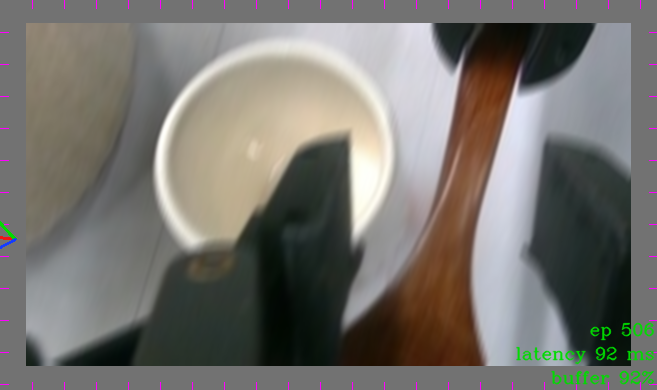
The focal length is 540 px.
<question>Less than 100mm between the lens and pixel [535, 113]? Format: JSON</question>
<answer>{"estimate": false}</answer>
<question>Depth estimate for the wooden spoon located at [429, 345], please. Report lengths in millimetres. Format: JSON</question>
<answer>{"estimate_mm": 88}</answer>
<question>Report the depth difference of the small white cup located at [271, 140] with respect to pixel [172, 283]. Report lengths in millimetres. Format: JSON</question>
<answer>{"estimate_mm": 109}</answer>
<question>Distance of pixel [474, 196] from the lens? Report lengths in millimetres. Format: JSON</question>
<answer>{"estimate_mm": 97}</answer>
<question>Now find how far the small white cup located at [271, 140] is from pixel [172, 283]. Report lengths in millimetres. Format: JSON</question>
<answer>{"estimate_mm": 113}</answer>
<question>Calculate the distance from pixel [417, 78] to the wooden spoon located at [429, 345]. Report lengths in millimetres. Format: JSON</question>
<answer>{"estimate_mm": 146}</answer>
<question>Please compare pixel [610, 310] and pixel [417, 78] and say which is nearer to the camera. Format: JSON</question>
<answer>{"estimate": "pixel [610, 310]"}</answer>
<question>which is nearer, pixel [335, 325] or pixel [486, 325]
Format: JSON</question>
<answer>{"estimate": "pixel [335, 325]"}</answer>
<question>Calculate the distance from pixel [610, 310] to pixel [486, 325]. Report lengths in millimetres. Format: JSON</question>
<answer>{"estimate_mm": 116}</answer>
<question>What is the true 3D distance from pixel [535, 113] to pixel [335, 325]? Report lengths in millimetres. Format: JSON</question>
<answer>{"estimate_mm": 152}</answer>
